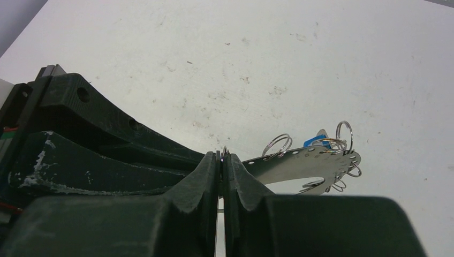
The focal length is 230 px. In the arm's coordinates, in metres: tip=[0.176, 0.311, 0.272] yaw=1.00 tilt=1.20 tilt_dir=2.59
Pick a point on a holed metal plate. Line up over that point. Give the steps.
Holed metal plate: pixel (304, 163)
Where the gripper would land: (220, 156)
Gap right in the image: about 0.059 m
Gap up in the image: about -0.001 m
Image right, in the arm's axes = (cos(yaw), sin(yaw)) = (cos(1.00), sin(1.00)) = (0.540, 0.841)
Image up, in the arm's axes = (-sin(yaw), cos(yaw)) = (-0.841, 0.540)
Move = gap right * image right + gap up * image up = 0.059 * (0.540, 0.841) + (-0.001) * (-0.841, 0.540) = (0.033, 0.049) m
Goal = tip + move = (0.176, 0.311) + (0.033, 0.049) = (0.209, 0.360) m
Length of the move = sqrt(0.033^2 + 0.049^2) = 0.059 m
Lined up to begin with (within 0.02 m)? 0.059 >= 0.02, so no
